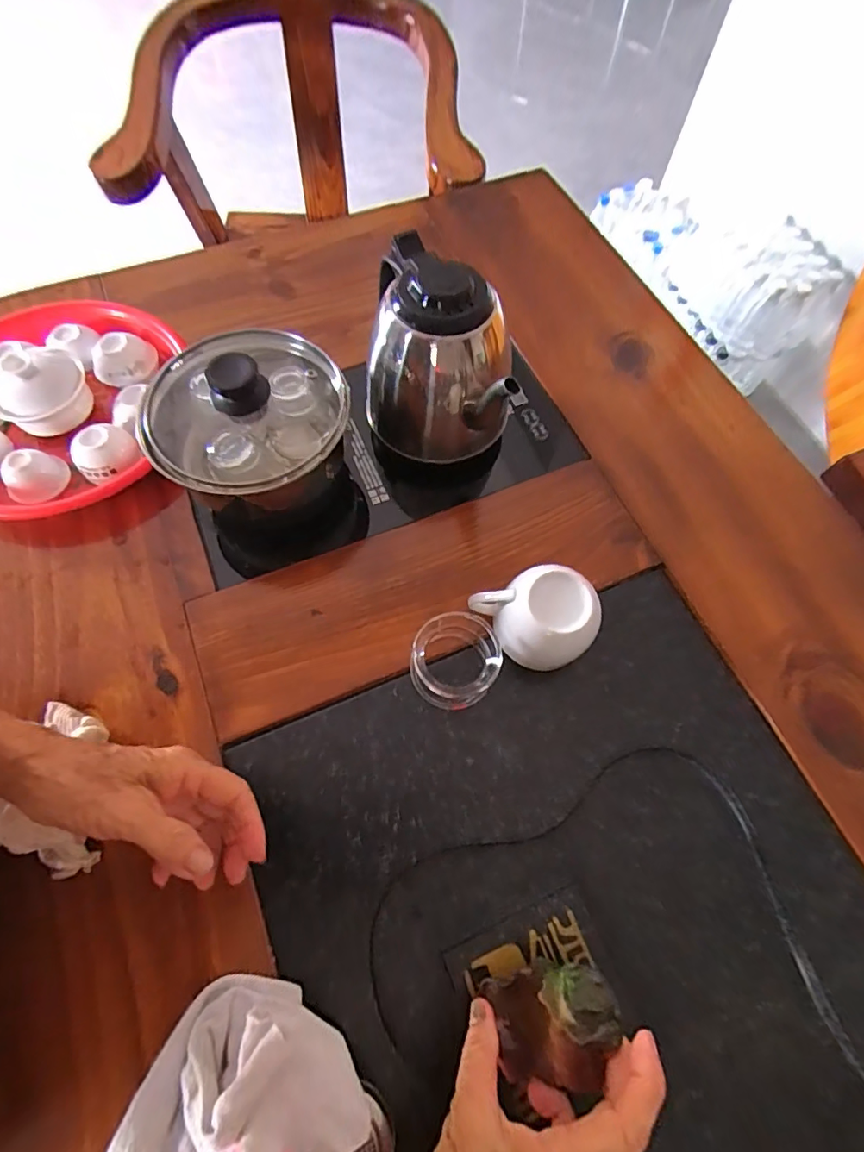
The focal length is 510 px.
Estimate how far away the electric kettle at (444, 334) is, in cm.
45.1
